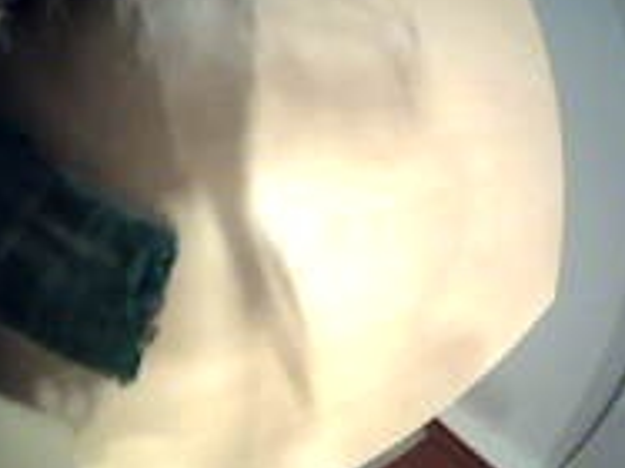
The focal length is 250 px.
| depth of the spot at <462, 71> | 0.079 metres |
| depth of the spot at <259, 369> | 0.071 metres |
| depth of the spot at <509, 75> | 0.089 metres |
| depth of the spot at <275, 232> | 0.066 metres |
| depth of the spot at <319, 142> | 0.066 metres |
